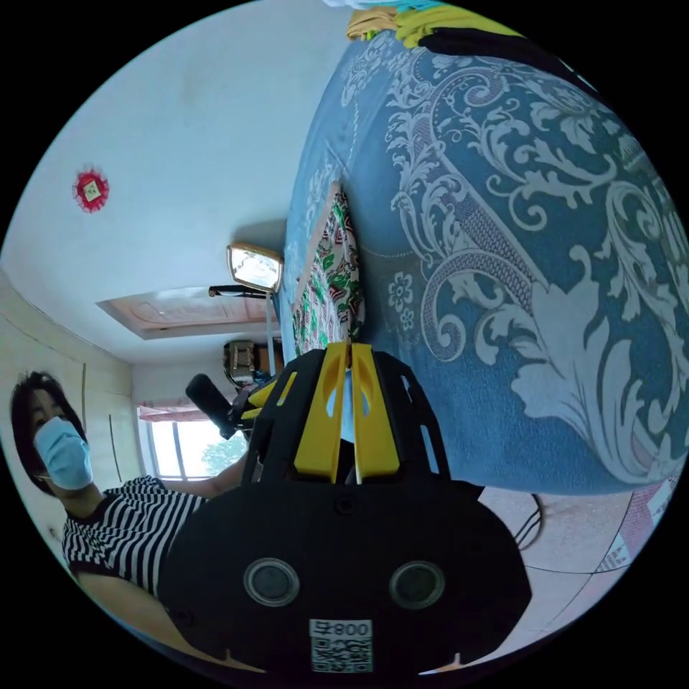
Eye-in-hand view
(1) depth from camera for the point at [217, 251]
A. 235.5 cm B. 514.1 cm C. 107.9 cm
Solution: C
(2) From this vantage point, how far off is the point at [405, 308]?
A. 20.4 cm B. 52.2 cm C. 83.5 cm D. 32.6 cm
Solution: A
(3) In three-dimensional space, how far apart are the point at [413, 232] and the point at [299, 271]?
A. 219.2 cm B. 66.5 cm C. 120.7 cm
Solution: B
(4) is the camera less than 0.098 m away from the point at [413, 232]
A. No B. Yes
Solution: A
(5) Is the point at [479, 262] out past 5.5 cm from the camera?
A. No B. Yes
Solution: B
